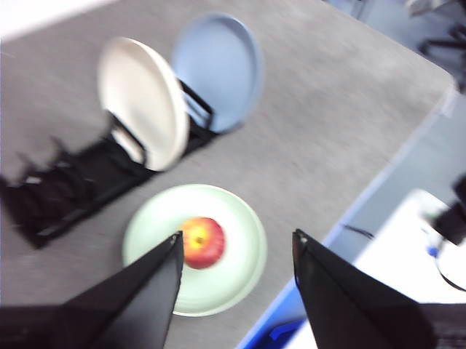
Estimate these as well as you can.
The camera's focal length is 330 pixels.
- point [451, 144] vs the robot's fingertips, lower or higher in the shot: higher
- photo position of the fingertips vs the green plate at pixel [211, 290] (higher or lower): higher
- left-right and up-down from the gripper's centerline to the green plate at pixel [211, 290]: 0.038 meters left; 0.246 meters down
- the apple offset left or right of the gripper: 0.049 meters left
